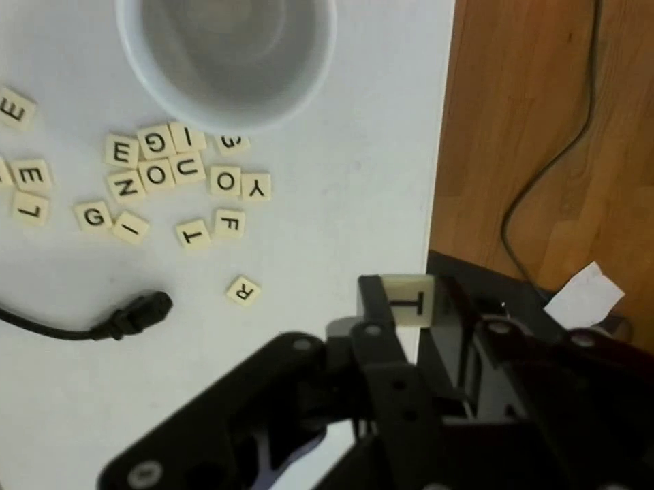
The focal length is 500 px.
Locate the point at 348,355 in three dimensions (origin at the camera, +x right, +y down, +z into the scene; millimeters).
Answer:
(5, 28, 125)

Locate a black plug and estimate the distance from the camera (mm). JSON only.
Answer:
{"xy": [141, 316], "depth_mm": 330}

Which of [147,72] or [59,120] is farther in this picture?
[59,120]

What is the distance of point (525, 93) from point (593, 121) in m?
0.165

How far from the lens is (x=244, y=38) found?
27.6 cm

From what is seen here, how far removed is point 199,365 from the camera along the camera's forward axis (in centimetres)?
38.7

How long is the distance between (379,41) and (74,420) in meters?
0.366

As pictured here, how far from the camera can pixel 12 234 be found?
0.315 meters

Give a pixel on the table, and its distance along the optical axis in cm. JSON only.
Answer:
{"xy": [345, 218], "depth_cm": 34.2}

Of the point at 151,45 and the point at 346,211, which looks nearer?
the point at 151,45

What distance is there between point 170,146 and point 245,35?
79 millimetres

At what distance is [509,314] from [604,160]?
40.9 cm

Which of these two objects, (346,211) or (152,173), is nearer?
(152,173)

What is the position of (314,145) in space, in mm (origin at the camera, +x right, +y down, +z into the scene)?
(-8, -62, 315)

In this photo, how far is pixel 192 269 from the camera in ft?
1.132

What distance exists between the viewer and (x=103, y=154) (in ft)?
0.983

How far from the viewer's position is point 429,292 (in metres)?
0.164

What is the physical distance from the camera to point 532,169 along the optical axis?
1.040 meters

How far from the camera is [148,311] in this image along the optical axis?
33.1cm
